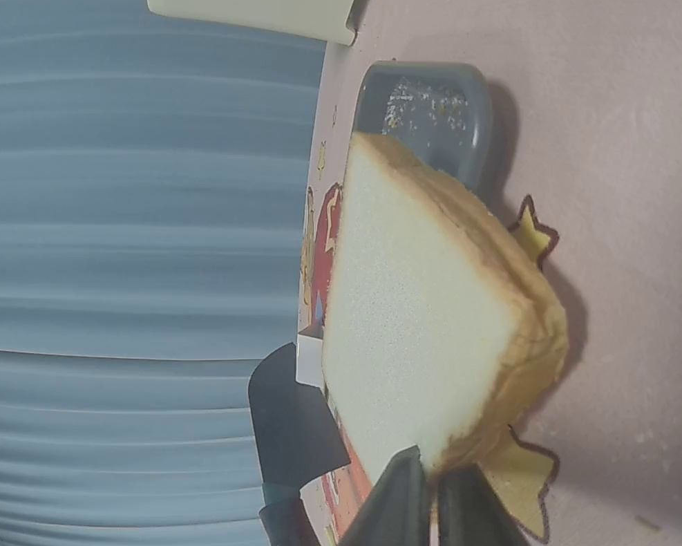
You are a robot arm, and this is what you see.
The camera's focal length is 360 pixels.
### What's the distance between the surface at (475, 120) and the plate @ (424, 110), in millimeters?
Around 48 millimeters

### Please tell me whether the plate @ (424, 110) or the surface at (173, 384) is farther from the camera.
The surface at (173, 384)

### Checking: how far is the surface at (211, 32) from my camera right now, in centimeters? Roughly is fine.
Around 76 centimeters

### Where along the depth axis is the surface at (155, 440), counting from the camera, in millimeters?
Around 1316 millimeters

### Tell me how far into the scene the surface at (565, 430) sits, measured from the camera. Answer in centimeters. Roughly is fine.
Around 6 centimeters

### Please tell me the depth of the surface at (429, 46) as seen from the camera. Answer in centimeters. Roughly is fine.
Around 12 centimeters

